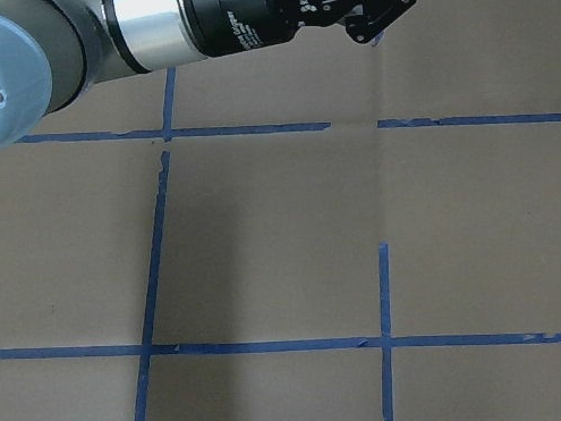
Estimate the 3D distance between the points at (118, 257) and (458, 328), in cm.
36.2
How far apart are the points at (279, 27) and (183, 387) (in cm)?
43.5
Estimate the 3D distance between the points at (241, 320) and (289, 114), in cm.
23.6
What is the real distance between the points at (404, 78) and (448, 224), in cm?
17.9
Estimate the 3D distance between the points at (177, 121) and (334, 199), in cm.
20.5
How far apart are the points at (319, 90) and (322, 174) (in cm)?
10.4
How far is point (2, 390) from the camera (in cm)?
78.7
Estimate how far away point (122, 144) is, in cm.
89.5
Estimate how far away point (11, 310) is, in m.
0.818
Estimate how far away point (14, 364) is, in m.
0.795
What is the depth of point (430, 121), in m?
0.879
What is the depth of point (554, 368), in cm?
76.8
